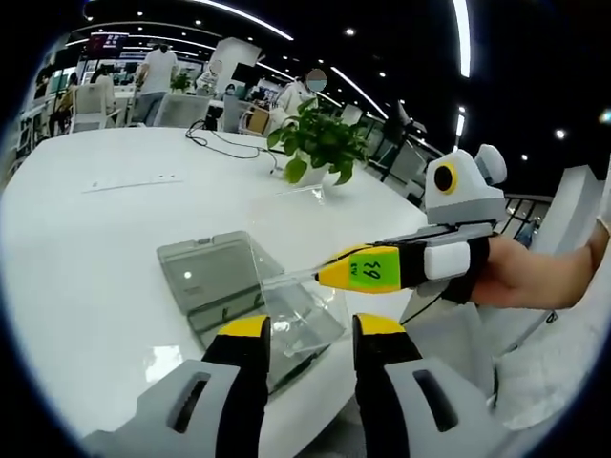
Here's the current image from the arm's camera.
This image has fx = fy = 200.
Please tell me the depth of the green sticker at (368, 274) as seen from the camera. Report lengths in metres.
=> Around 0.108m.
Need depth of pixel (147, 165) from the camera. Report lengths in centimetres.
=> Somewhere near 40.8cm.
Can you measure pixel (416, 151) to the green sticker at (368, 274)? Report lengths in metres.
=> ~5.818m
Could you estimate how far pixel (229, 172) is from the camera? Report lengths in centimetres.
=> I'd estimate 57.9cm.
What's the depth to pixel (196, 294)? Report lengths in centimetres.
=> Pixel (196, 294) sits about 20.7cm away.
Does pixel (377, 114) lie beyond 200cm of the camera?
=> yes
